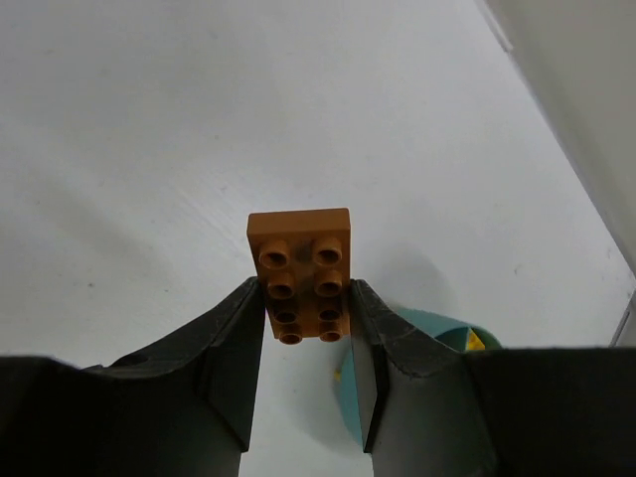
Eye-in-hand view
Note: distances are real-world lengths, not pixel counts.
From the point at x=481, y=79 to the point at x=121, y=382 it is 50.1 centimeters.
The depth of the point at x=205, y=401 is 7.3 centimeters.
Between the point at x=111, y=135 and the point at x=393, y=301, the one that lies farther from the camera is the point at x=393, y=301.
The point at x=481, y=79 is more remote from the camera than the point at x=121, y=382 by 40.5 centimeters.
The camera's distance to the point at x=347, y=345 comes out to 38.6 centimeters.
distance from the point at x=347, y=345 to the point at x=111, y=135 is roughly 27.4 centimeters
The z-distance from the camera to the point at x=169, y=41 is 29.5 centimeters.
